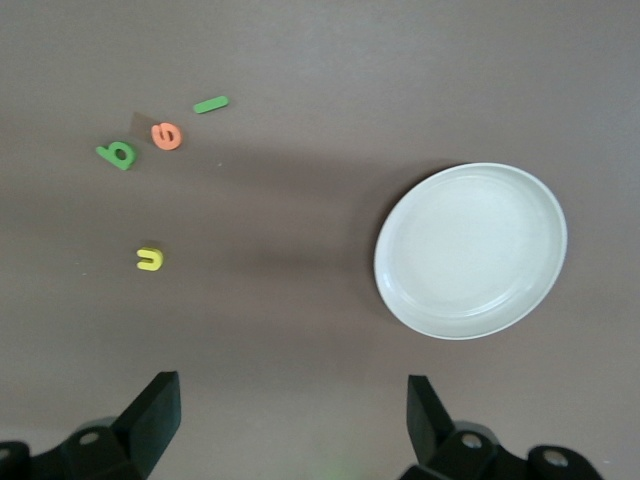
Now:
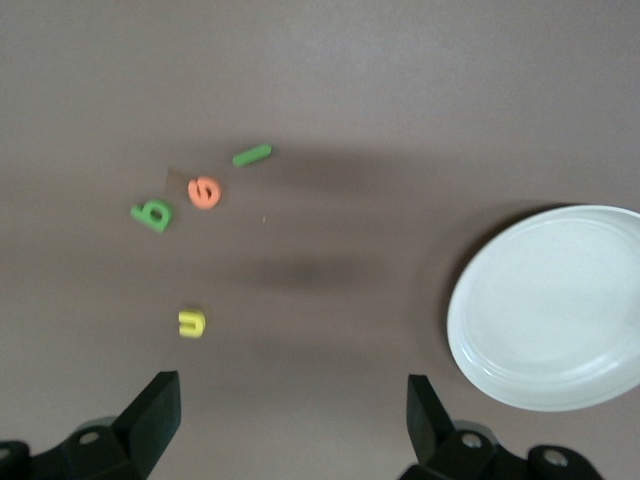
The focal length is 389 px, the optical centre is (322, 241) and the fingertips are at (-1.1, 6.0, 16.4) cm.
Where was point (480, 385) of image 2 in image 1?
[403, 318]
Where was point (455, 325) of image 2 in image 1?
[382, 266]
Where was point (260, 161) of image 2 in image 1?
[218, 110]
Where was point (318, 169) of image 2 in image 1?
[269, 121]
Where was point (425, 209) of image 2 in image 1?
[359, 162]
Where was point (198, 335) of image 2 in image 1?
[155, 270]
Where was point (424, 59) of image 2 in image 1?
[361, 31]
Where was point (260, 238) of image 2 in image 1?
[216, 181]
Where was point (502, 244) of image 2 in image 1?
[422, 195]
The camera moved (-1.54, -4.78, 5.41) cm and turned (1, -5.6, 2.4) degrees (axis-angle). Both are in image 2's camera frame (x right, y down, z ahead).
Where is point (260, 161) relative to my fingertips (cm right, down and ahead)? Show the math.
Match in image 1: (218, 110)
Lens distortion: small
With the camera's turn undone = (218, 110) rotated by (-1, 5.6, -2.4) degrees = (253, 124)
Disparity in y = 124 - 161 = -37 px
Pixels from centre = 124 - 241 = -117 px
Depth = (focal length * move down - pixels from centre * move ahead) / disparity = (389 * (-4.78) - (-117) * 5.41) / (-37) = (-1859.42 - (-632.97)) / (-37) = -1226.45 / (-37) = 33.1 cm
Right of the camera = (x - centre x) * depth / focal length = (260 - 322) * 33.1 / 389 = -5.3 cm
Down from the camera = (y - centre y) * depth / focal length = (161 - 241) * 33.1 / 389 = -6.8 cm
From the fingertips = (right, down, depth) - fingertips = (-5.3, -6.8, 33.1) - (-1.1, 6.0, 16.4) = (-4.2, -12.8, 16.7) cm
Is that point where the fingertips would close? no
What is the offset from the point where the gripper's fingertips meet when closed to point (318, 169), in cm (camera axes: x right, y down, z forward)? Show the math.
Match in image 1: (269, 121)
Lens distortion: small
With the camera's turn undone = (269, 121) rotated by (-1, 5.6, -2.4) degrees = (303, 131)
Disparity in y = 131 - 169 = -38 px
Pixels from centre = 131 - 241 = -110 px
Depth = (focal length * move down - pixels from centre * move ahead) / disparity = (389 * (-4.78) - (-110) * 5.41) / (-38) = (-1859.42 - (-595.1)) / (-38) = -1264.32 / (-38) = 33.3 cm
Right of the camera = (x - centre x) * depth / focal length = (318 - 322) * 33.3 / 389 = -0.3 cm
Down from the camera = (y - centre y) * depth / focal length = (169 - 241) * 33.3 / 389 = -6.2 cm
From the fingertips = (right, down, depth) - fingertips = (-0.3, -6.2, 33.3) - (-1.1, 6.0, 16.4) = (0.8, -12.2, 16.9) cm
Is that point where the fingertips would close? no
